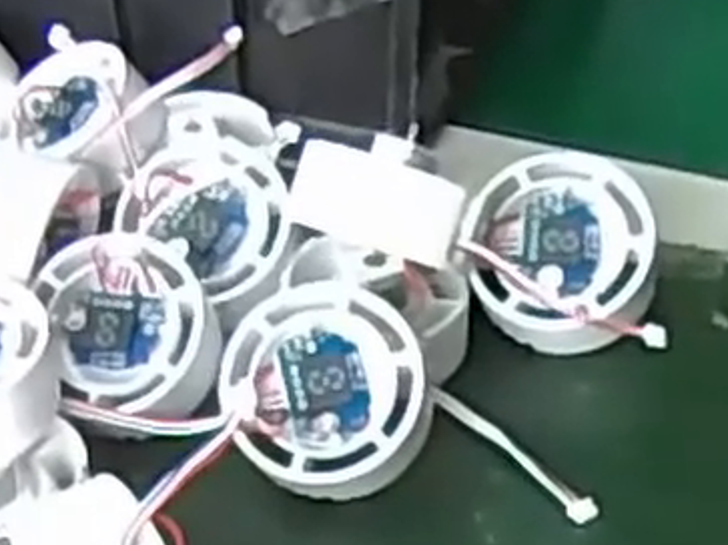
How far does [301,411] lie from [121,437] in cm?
5.1

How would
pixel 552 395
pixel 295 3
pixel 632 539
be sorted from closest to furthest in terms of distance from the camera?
pixel 632 539, pixel 552 395, pixel 295 3

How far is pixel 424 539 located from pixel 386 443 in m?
0.028

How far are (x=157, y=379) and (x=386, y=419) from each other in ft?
0.209

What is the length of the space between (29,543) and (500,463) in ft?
0.423

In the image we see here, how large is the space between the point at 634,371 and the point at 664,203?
0.262ft

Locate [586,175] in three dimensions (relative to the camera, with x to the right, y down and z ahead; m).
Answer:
(0.065, -0.029, 0.447)

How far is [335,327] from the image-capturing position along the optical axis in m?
0.404

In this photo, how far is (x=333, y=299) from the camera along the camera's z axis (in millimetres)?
408

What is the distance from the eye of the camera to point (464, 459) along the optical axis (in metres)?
0.415

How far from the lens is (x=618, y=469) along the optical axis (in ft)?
1.347

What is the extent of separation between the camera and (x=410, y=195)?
41.6cm

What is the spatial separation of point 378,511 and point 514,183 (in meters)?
0.108

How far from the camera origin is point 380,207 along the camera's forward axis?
42.1cm

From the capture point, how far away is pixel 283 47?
502 millimetres

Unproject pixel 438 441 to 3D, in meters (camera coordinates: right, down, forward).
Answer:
(0.020, 0.047, 0.418)

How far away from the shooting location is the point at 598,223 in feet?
1.448

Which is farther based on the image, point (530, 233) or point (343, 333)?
point (530, 233)

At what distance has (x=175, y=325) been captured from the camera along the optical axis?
1.364 ft

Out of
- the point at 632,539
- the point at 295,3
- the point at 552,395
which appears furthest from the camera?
the point at 295,3

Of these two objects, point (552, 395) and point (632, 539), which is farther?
point (552, 395)

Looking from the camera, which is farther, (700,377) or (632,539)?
(700,377)

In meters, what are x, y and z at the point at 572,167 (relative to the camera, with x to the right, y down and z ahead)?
(0.061, -0.031, 0.448)
